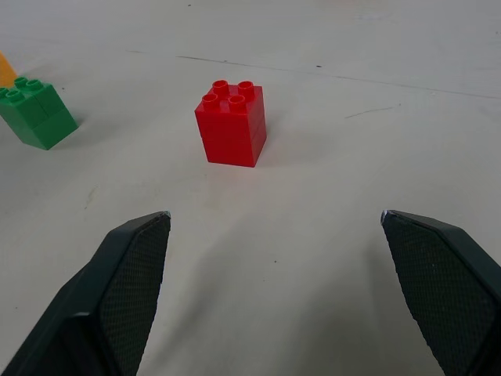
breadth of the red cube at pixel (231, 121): 3.9 centimetres
